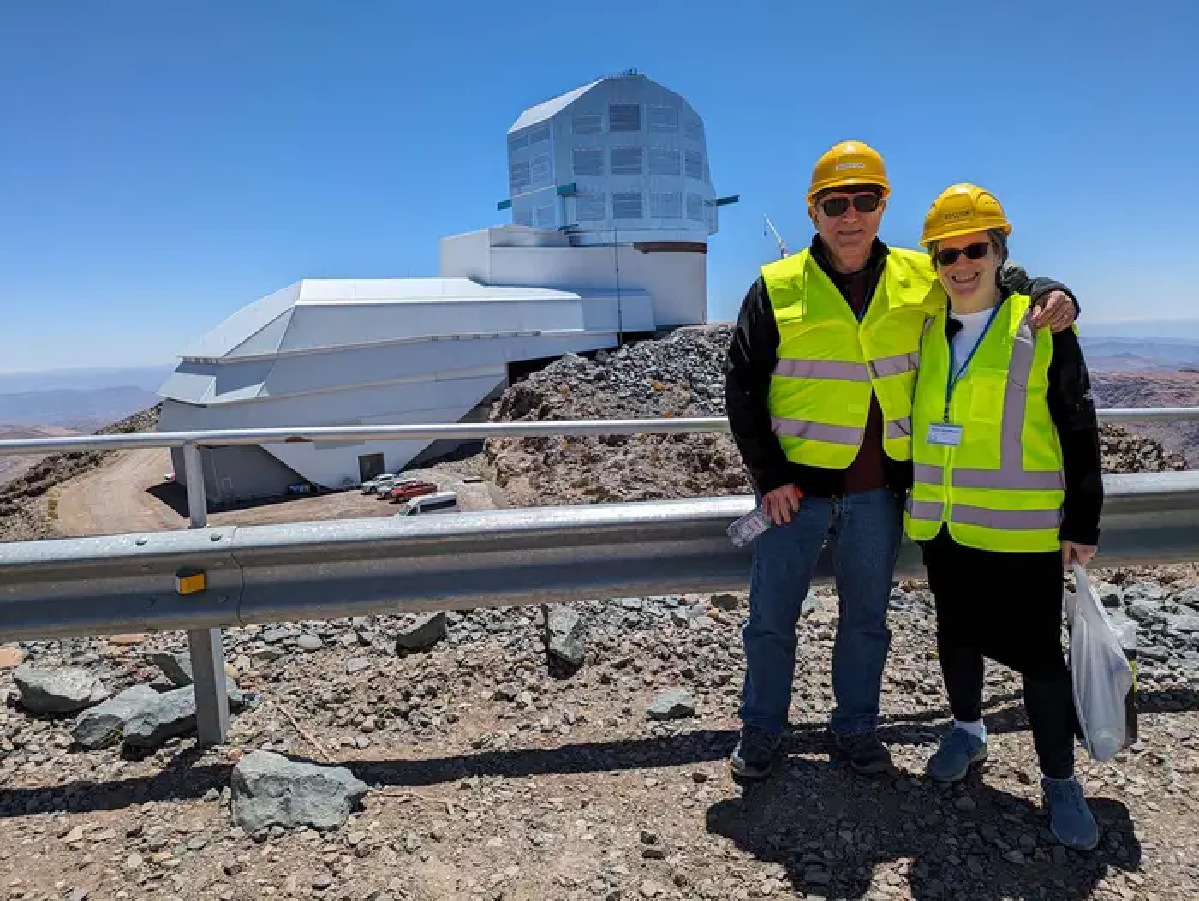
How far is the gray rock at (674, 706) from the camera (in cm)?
348.2
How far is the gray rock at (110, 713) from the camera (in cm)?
337.7
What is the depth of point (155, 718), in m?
3.34
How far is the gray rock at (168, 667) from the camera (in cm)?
387.5
